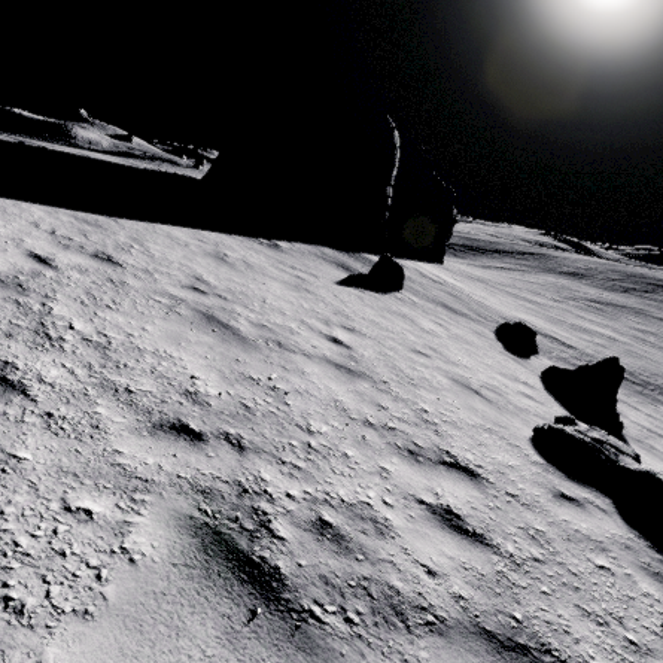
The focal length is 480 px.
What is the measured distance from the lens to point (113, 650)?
7.30 ft

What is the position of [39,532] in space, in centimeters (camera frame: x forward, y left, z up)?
(265, 148, -102)

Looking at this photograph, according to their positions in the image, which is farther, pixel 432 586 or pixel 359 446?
pixel 359 446

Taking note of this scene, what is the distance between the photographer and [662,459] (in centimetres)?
864

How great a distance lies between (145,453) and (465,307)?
16896mm

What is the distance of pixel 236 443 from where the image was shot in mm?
4046

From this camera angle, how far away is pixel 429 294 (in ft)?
60.4

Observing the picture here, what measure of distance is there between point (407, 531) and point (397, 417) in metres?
2.06

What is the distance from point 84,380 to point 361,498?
2.47 m

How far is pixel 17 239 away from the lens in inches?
270

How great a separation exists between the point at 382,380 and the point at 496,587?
3.47m

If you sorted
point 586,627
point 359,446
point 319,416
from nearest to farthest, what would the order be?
point 586,627 → point 359,446 → point 319,416

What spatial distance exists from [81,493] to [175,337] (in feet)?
9.27

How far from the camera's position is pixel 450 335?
1186 centimetres

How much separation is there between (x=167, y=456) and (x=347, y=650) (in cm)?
177

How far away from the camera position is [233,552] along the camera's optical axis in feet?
9.70

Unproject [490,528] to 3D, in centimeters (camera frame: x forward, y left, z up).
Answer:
(417, -141, -171)

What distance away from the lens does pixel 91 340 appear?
191 inches

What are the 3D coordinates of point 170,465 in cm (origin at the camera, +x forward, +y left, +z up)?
(350, 110, -93)

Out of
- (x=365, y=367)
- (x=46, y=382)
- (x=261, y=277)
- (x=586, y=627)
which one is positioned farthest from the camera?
(x=261, y=277)

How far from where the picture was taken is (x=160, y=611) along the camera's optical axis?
8.06 ft

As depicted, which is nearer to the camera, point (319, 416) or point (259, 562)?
point (259, 562)

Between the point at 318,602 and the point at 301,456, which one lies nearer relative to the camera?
the point at 318,602
